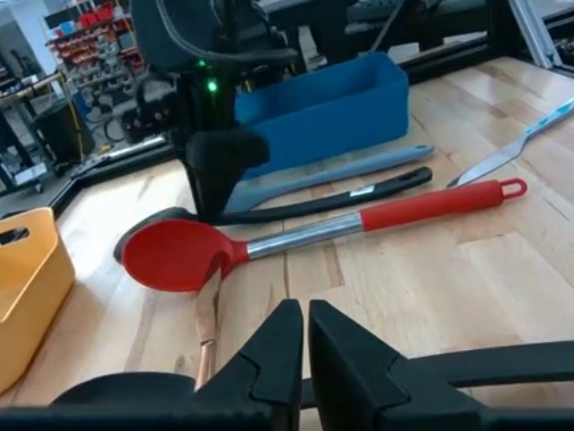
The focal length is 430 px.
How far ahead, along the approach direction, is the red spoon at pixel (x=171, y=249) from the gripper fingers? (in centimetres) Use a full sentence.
Ignoring sideways offset, the red spoon at pixel (x=171, y=249) is ahead of the fingertips along the tool axis by 25.9 centimetres.

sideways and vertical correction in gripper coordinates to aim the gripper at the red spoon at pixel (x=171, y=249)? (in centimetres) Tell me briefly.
Shift 9.4 centimetres left and 8.1 centimetres down.

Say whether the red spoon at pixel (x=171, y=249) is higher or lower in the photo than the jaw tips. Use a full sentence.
In the photo, the red spoon at pixel (x=171, y=249) appears higher than the jaw tips.

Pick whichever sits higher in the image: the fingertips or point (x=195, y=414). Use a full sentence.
In the image, the fingertips appear higher than point (x=195, y=414).

